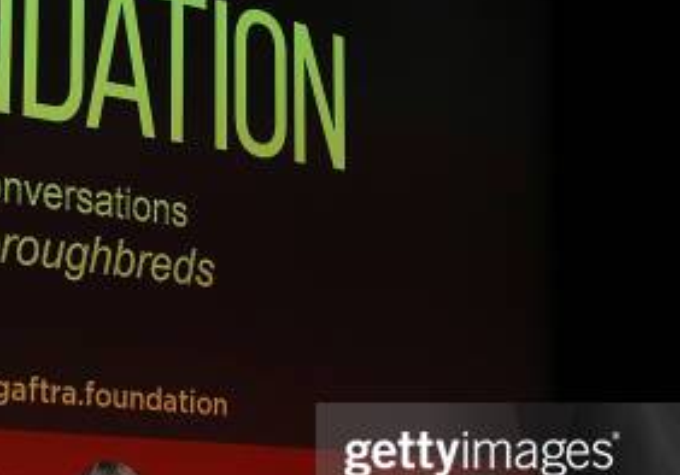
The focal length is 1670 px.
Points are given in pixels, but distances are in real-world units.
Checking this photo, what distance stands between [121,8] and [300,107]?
85 cm

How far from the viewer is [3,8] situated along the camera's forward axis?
5.59 meters

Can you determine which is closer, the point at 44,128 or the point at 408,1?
the point at 44,128

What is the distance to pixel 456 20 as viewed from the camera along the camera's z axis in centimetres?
699

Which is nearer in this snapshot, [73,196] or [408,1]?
[73,196]

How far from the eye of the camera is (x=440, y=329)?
667 cm

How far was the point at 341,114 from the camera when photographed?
6.53 m

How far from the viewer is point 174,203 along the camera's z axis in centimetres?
598

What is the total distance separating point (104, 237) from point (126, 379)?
0.50 m

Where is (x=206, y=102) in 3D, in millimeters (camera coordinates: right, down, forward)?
(-490, -495, 6123)

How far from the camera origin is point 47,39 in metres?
5.70

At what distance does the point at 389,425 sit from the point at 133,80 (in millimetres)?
1655

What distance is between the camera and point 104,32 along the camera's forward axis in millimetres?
5845

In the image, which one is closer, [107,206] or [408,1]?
[107,206]

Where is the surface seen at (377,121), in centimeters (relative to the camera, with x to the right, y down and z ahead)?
(14, -45, 663)

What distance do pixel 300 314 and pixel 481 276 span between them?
92 cm

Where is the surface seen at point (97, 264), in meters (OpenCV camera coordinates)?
(-0.84, 0.09, 5.75)

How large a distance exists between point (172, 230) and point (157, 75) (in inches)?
22.0

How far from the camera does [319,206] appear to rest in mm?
6409

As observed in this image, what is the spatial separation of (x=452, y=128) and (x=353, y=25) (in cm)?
61

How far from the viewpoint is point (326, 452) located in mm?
6223
